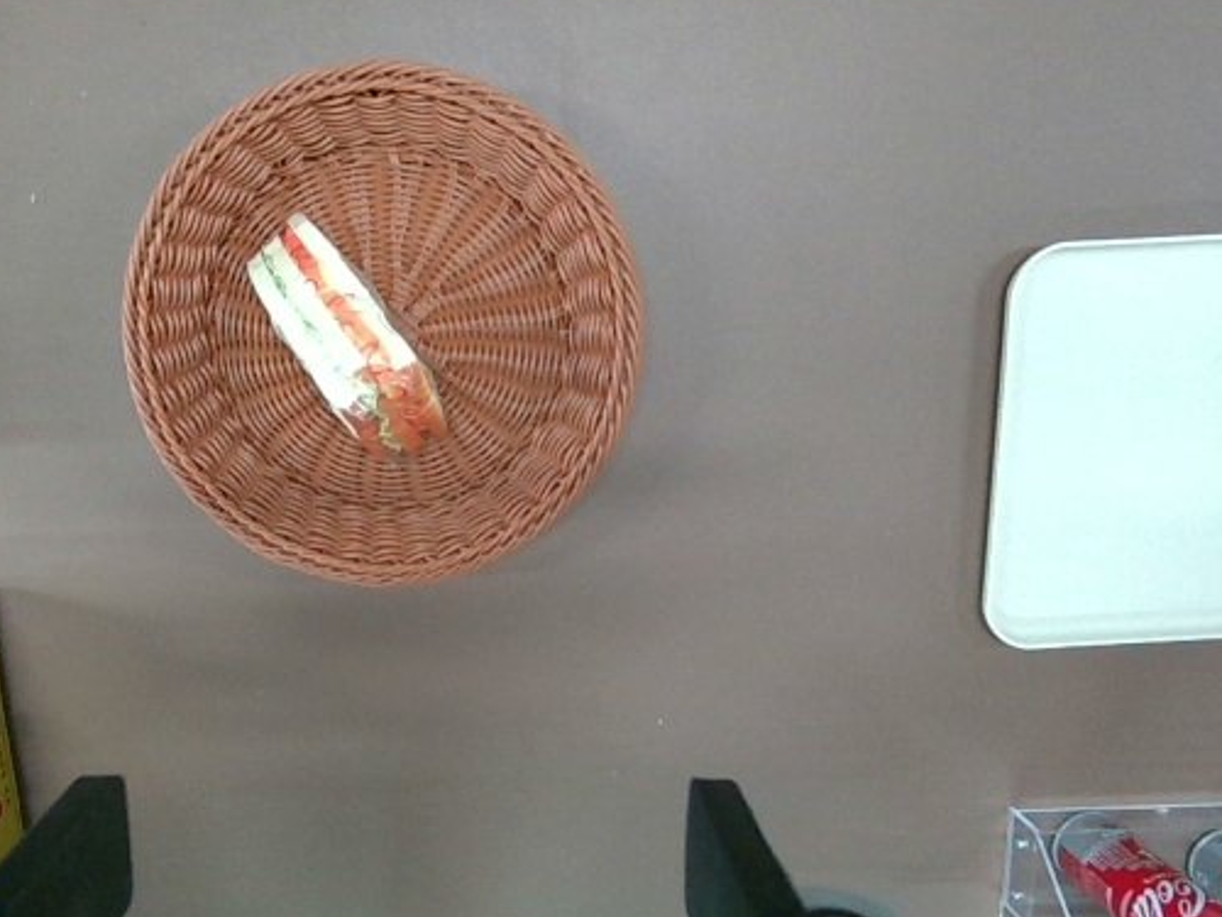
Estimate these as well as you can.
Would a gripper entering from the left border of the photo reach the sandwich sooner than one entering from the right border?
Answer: yes
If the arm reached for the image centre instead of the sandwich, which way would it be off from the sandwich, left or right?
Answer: right
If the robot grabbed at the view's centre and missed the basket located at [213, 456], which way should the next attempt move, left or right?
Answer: left
